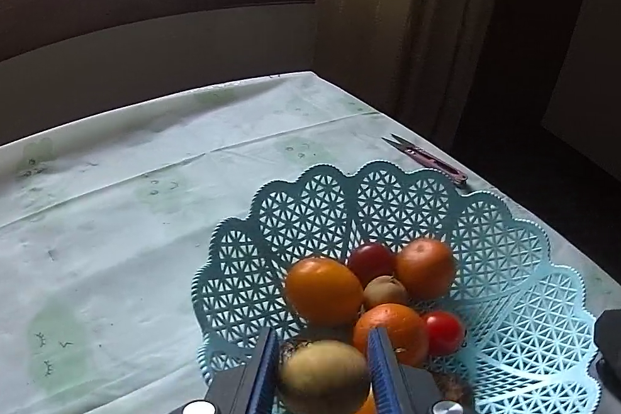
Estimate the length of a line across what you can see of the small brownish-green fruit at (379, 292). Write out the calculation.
Physical span ≈ 2.4 cm
Edges: (364, 294), (405, 289)
Span in the image = √((405 - 364)² + (294 - 289)²) = 41 px
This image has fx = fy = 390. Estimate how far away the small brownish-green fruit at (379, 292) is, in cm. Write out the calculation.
Depth = focal length · physical span / span in the image = 390 · 2.4 / 41 = 22.8 cm
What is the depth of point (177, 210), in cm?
28.5
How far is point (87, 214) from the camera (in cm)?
27.0
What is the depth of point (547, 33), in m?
1.478
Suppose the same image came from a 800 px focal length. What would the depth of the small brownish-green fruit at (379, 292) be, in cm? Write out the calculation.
Depth = focal length · physical span / span in the image = 800 · 2.4 / 41 = 46.8 cm
